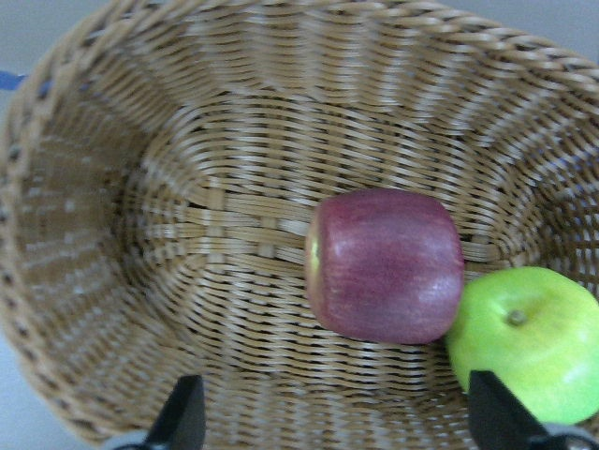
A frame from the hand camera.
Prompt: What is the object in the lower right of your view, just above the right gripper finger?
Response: A green apple

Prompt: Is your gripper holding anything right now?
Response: No, nothing is between the fingers

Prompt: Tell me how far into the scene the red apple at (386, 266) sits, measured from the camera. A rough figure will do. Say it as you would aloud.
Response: Twenty centimetres

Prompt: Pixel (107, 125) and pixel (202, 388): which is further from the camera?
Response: Pixel (107, 125)

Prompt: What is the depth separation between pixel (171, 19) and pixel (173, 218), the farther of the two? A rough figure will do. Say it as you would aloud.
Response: Seven centimetres

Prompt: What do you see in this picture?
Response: A red apple and a green apple sit in a woven wicker basket, with the dark tips of my gripper visible at the bottom edge.

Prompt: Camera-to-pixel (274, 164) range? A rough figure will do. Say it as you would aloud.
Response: Twenty-five centimetres

